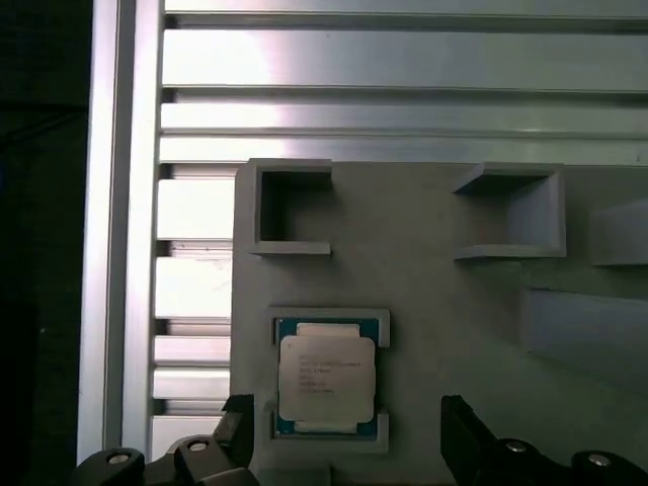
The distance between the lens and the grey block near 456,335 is 19.5 cm.
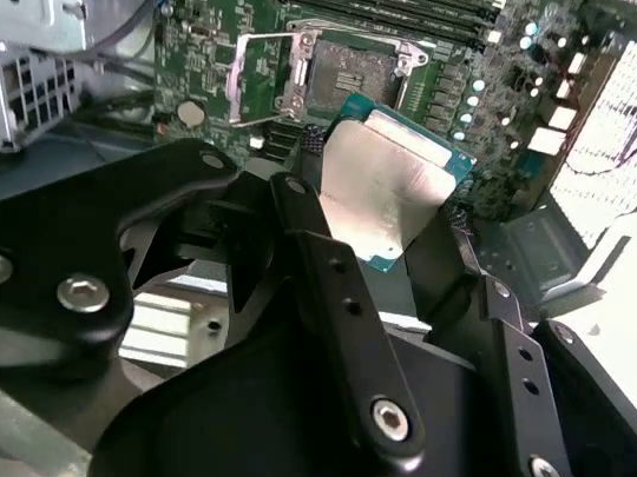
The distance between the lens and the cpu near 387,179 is 14.1 cm.
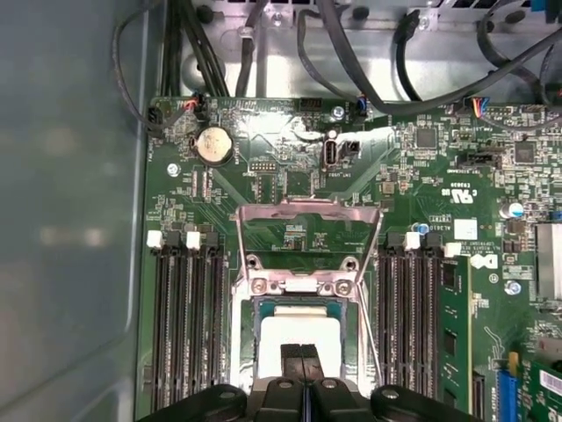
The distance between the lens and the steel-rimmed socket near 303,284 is 19.1 cm.
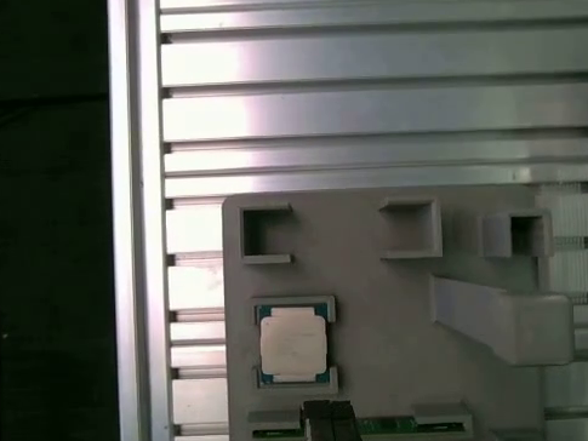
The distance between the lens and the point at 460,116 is 34.3 cm.
